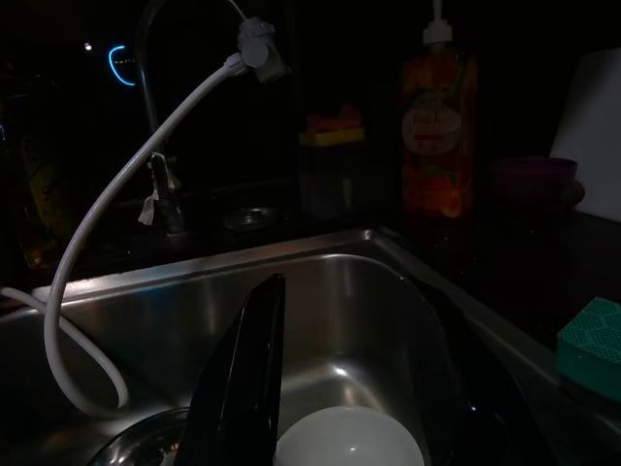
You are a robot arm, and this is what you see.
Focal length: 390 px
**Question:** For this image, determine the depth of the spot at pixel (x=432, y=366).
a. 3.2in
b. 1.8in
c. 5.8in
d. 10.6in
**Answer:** a. 3.2in

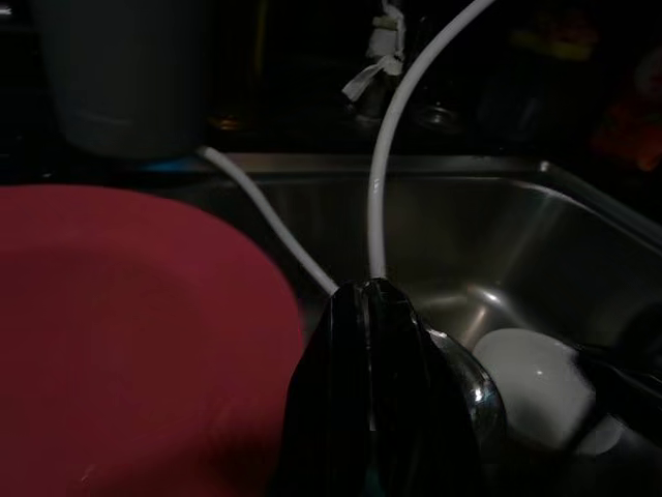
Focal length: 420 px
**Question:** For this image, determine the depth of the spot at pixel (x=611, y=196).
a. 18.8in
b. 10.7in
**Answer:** a. 18.8in

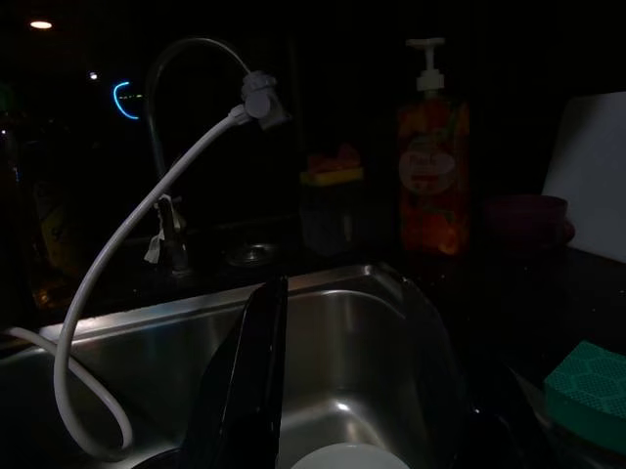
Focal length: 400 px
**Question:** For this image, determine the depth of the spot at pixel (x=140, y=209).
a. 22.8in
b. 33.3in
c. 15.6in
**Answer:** c. 15.6in

